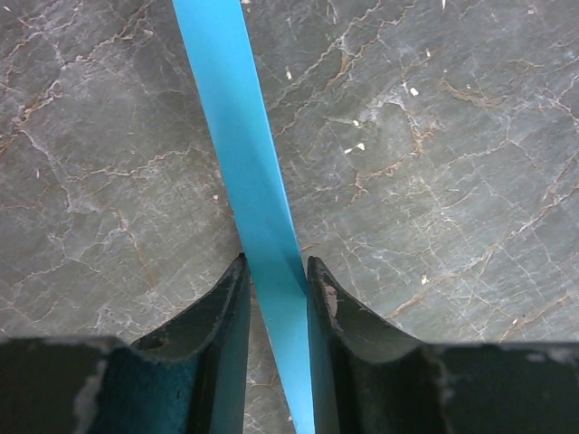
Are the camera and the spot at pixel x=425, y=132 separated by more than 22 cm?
no
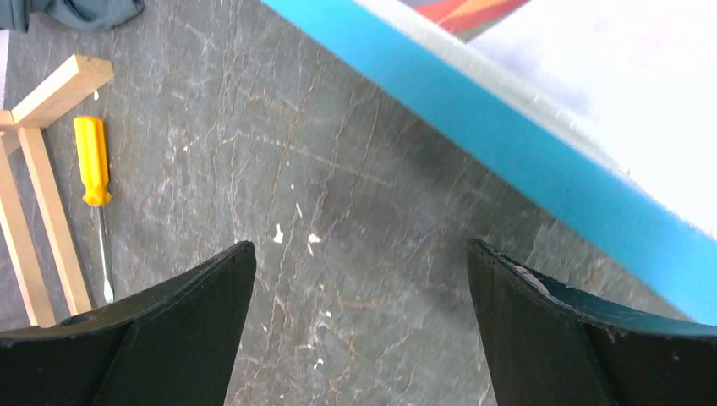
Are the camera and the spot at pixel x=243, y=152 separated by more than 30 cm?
no
